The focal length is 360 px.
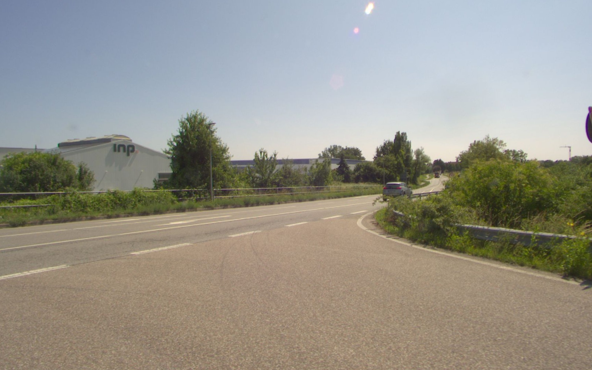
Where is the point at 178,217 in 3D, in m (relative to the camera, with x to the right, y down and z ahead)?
(-5.58, 1.50, 17.20)

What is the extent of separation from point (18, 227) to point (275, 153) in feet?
82.0

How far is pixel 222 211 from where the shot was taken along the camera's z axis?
69.9ft

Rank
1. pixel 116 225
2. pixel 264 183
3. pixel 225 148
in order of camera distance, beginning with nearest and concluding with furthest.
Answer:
1. pixel 116 225
2. pixel 225 148
3. pixel 264 183

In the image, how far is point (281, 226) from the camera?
13.0m

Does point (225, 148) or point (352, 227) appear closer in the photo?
point (352, 227)

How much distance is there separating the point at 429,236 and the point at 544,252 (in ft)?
8.67

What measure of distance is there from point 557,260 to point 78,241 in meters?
10.9

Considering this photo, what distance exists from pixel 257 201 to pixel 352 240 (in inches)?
753

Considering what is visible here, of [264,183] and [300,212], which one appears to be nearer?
[300,212]

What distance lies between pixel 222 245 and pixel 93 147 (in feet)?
170

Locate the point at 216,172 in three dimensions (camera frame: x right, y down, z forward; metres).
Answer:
(-6.52, -1.01, 29.69)

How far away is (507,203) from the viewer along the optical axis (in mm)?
13353

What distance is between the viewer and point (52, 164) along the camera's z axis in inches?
1143

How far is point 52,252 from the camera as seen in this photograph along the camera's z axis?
803 centimetres

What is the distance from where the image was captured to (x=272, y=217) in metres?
16.8

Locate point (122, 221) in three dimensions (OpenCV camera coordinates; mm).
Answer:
(-7684, 1528, 16002)

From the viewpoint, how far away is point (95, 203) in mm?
19934

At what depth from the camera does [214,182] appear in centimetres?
2932

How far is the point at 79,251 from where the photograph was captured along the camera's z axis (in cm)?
815

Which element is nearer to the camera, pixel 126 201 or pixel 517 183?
pixel 517 183

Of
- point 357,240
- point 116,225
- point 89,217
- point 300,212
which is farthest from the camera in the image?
point 300,212

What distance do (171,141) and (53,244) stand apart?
1852cm
